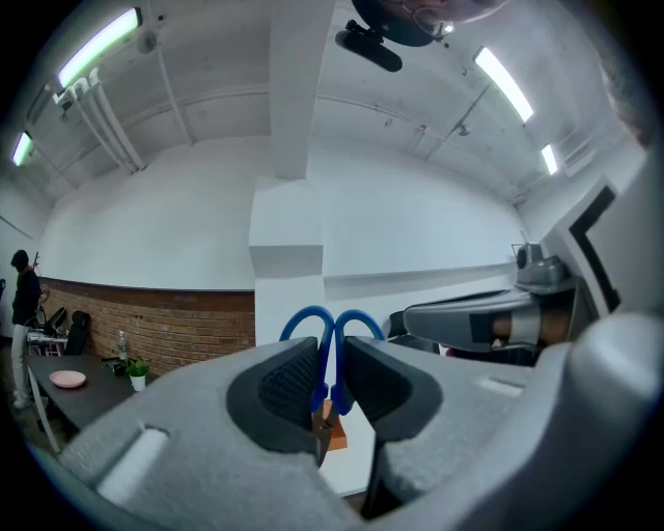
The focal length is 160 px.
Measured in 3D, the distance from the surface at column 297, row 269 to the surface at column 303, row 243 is 17cm.
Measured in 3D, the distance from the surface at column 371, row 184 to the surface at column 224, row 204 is 128cm.
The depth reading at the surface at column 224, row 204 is 102cm.
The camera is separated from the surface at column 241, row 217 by 102cm.
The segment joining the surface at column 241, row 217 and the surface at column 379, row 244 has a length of 104cm.
